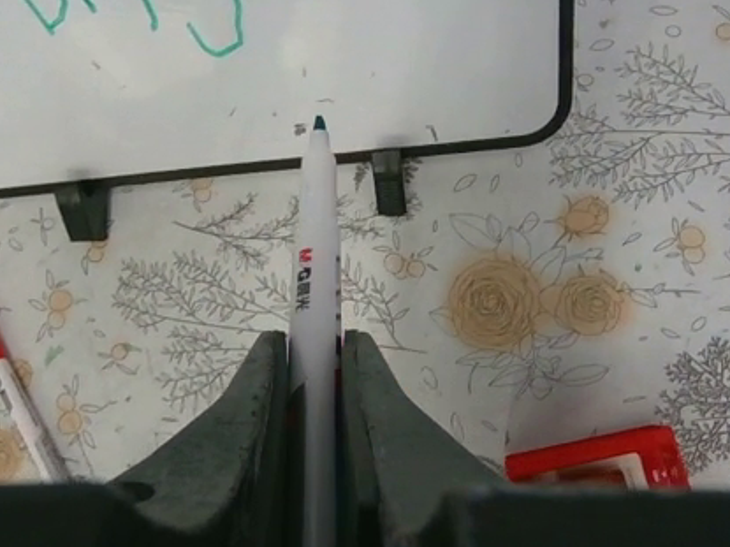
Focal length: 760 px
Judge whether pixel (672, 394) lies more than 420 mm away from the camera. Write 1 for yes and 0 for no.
0

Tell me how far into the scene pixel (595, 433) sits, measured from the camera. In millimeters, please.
I'd estimate 328 mm.

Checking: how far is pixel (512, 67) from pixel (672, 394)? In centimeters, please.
Estimated: 15.2 cm.

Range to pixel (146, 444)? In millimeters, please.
Pixel (146, 444) sits about 350 mm away.

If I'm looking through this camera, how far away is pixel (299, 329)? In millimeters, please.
134 mm from the camera.

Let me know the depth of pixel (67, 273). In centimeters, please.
Approximately 37.9 cm.

